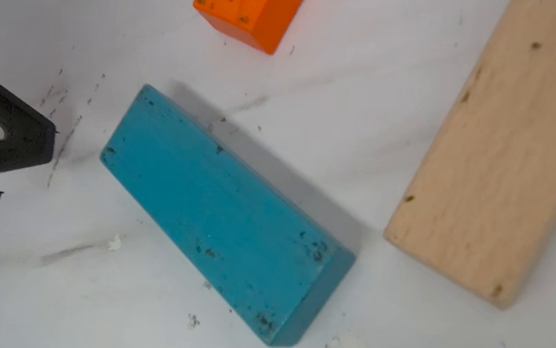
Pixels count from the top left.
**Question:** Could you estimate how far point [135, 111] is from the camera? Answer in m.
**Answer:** 0.150m, roughly.

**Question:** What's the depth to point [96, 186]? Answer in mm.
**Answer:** Maybe 177mm.

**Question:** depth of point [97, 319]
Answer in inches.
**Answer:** 6.2in.

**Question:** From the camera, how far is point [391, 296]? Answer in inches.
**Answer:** 4.4in.

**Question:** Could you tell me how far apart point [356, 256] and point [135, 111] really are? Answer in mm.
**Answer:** It's about 82mm.

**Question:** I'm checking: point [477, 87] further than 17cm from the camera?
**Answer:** No

